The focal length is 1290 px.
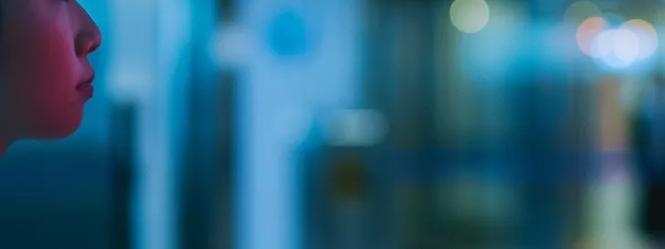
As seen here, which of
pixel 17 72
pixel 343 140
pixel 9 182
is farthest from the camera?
pixel 343 140

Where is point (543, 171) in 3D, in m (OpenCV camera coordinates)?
(1.74, 0.39, 10.47)

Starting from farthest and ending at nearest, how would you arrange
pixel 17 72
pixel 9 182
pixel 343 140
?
1. pixel 343 140
2. pixel 9 182
3. pixel 17 72

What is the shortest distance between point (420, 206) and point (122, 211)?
5908 millimetres

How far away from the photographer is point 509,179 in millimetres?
10526

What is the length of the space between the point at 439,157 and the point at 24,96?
960 cm

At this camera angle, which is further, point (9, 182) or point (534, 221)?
point (534, 221)

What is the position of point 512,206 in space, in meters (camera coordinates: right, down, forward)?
(1.50, 0.68, 10.61)

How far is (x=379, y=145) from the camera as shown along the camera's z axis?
988 cm

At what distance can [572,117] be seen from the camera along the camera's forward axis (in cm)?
1052

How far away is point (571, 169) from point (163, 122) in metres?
5.94

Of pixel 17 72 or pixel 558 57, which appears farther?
pixel 558 57

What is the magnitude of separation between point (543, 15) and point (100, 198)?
6168 mm

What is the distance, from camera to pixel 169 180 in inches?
204

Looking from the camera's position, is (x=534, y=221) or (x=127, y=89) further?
(x=534, y=221)

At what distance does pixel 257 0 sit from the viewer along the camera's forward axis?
9.83 m

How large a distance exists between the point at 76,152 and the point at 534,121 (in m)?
6.23

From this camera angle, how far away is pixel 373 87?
1026 centimetres

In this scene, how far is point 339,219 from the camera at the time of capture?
9.77 metres

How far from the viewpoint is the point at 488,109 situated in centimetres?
1070

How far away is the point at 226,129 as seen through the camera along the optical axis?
34.3 feet

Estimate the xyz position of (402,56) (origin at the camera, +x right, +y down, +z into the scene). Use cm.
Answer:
(59, -58, 1080)

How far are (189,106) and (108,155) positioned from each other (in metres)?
0.42
